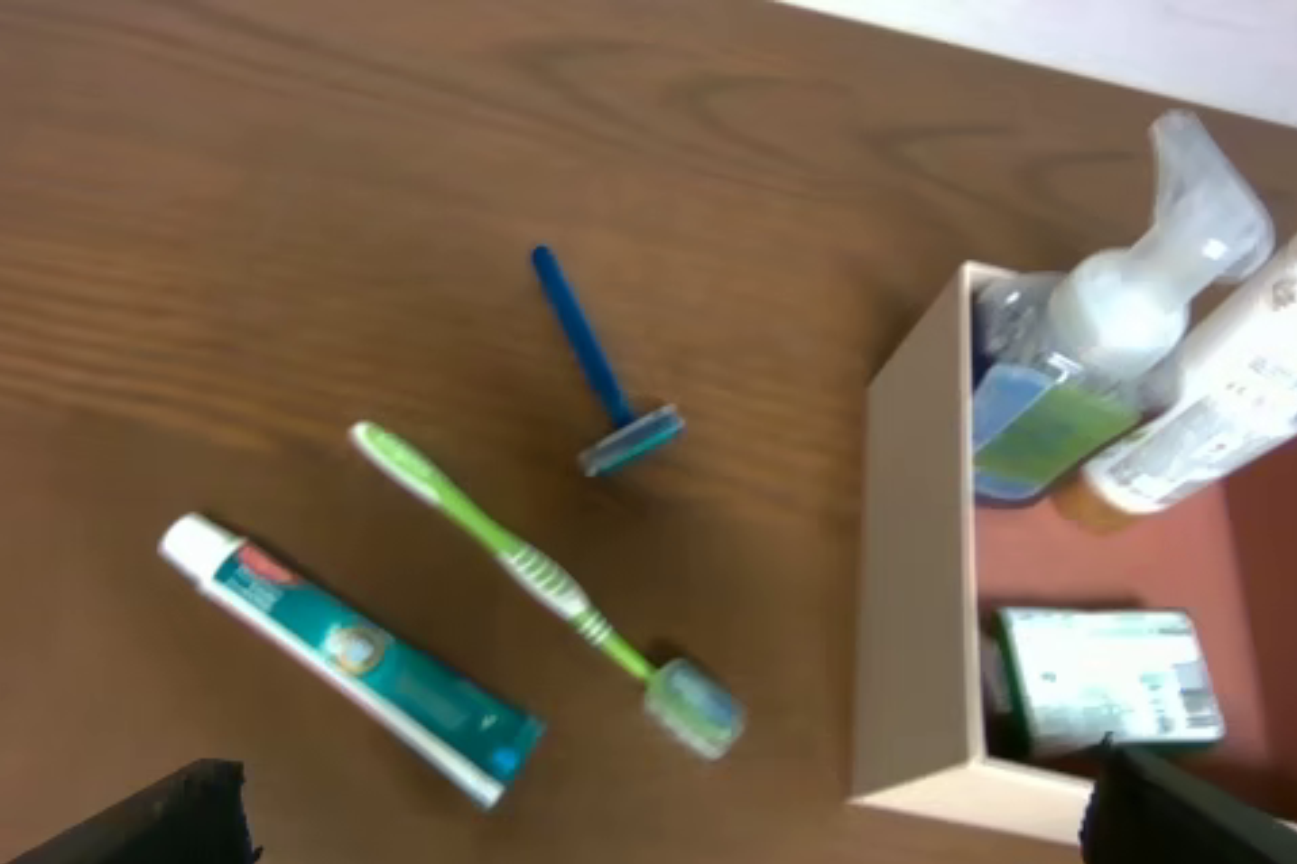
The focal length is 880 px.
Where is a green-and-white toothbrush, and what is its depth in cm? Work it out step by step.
Pixel: (689, 702)
Opposite edges: (361, 422), (732, 740)
Size in the image = √((732 − 361)² + (740 − 422)²) = 489 px
Real size ≈ 18.6 cm
Depth = focal length × real size / size in the image = 880 × 18.6 / 489 = 33.5 cm
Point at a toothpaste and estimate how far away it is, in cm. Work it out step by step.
Pixel: (456, 721)
Opposite edges: (160, 546), (520, 768)
Size in the image = √((520 − 160)² + (768 − 546)²) = 423 px
Real size ≈ 14.6 cm
Depth = focal length × real size / size in the image = 880 × 14.6 / 423 = 30.4 cm
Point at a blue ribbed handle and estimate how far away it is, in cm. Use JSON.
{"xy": [556, 288], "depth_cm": 39.0}
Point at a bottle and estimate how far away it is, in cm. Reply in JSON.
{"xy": [1081, 329], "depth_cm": 29.5}
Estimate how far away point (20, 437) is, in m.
0.324
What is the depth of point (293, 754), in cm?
29.6
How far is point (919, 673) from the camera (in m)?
0.291
